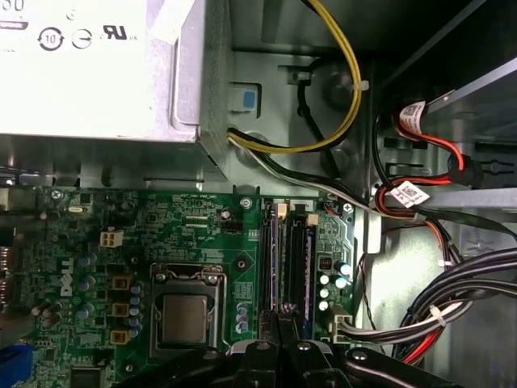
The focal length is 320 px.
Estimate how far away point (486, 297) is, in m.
0.172
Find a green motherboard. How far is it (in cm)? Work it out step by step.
Position in the image: (133, 279)
Edges: (19, 287), (351, 287)
Size in the image = 351 − 19 = 332 px
Physical size ≈ 23.5 cm
Distance from the camera = focal length × physical size ÷ size in the image = 320 × 23.5 ÷ 332 = 22.7 cm
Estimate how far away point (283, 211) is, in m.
0.221
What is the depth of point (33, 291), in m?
0.222
